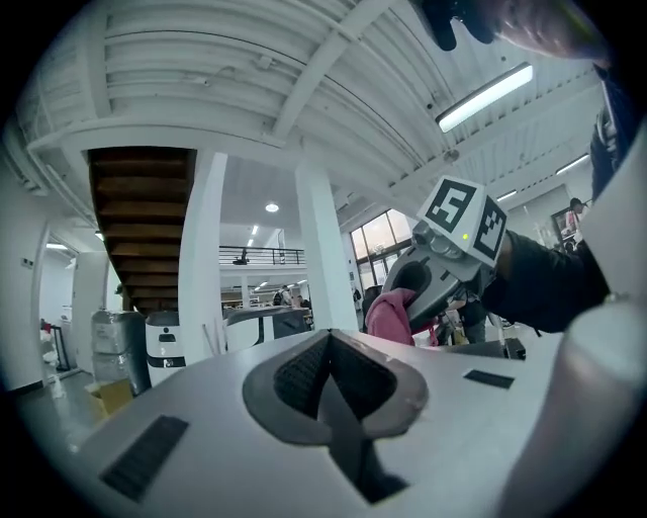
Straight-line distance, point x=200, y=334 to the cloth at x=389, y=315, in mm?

It comes to 1172 mm.

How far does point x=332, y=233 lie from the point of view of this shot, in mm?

That's 1176 mm.

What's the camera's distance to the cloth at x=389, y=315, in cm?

The depth is 15.1 cm.

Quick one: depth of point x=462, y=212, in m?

I'd estimate 0.122 m.

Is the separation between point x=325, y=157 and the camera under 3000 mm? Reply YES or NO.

YES

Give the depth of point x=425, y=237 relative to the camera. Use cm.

That's 17.0 cm.

